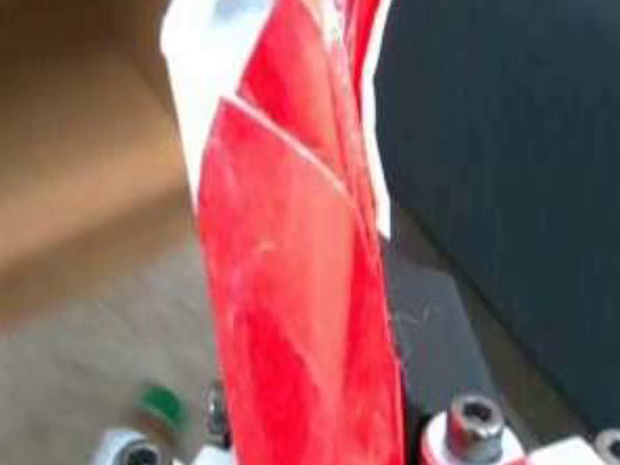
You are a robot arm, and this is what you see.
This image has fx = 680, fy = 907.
I need to know which is nearer the camera, the point at (92, 108) or the point at (440, 13). point at (440, 13)
How far from the camera would you say the point at (436, 326) is? [cm] Leave out the unit. 11.4
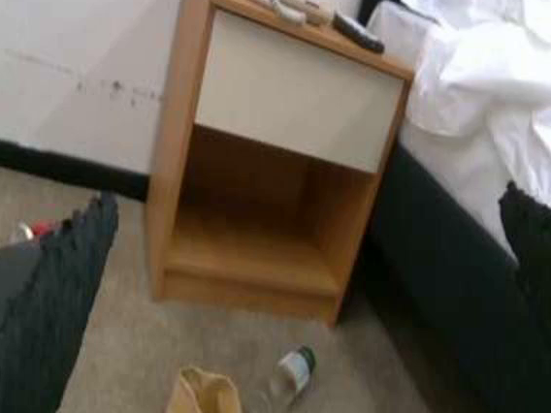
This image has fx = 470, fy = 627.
I need to know which is nearer the camera, the point at (424, 238) or the point at (139, 272). point at (424, 238)
How far from the camera would you say the point at (286, 74) is? [cm] Leave out the unit. 80.5
